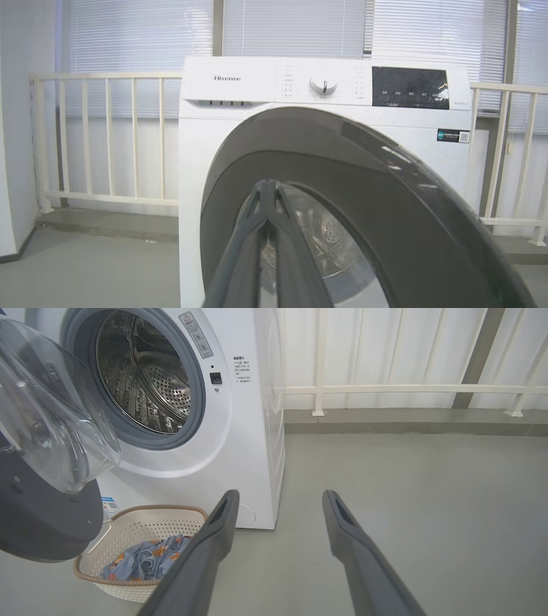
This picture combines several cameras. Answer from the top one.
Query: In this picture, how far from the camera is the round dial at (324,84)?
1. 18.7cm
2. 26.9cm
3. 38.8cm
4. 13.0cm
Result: 3
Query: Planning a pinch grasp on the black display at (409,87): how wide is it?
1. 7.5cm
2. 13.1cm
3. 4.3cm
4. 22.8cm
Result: 1
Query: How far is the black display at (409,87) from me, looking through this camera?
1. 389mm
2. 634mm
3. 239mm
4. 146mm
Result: 1
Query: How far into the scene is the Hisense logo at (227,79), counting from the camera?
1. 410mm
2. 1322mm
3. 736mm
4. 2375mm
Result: 1
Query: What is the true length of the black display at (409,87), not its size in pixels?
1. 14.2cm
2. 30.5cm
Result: 1
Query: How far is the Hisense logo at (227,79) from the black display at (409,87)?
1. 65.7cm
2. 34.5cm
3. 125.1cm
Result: 2
